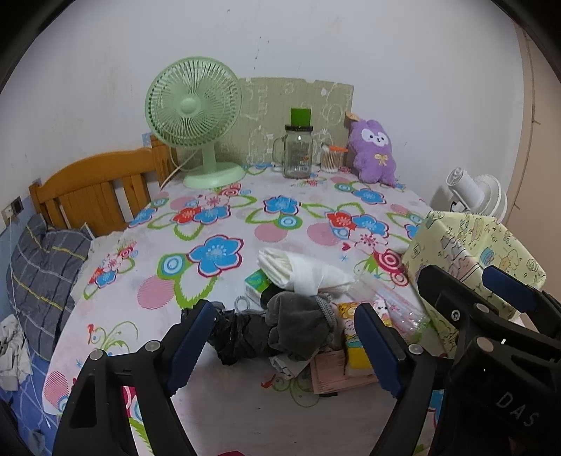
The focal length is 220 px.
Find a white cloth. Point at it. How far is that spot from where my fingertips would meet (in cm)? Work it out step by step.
Where the fingertips would meet: pixel (282, 301), depth: about 13.1 cm
White cloth: pixel (297, 273), depth: about 17.3 cm
Ahead = object depth - fingertip depth = 17.3 - 13.1 = 4.2 cm
Right of the fingertips: about 1.2 cm
Down from the fingertips: about -1.2 cm
Distance = sqrt(ahead^2 + right^2 + down^2) = sqrt(4.2^2 + 1.2^2 + (-1.2)^2) = 4.5 cm
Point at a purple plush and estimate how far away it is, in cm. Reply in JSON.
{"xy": [374, 162], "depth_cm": 52.2}
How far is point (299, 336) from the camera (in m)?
0.150
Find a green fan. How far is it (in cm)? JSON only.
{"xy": [193, 100], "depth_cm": 32.7}
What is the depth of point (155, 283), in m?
0.251
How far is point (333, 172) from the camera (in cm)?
59.9
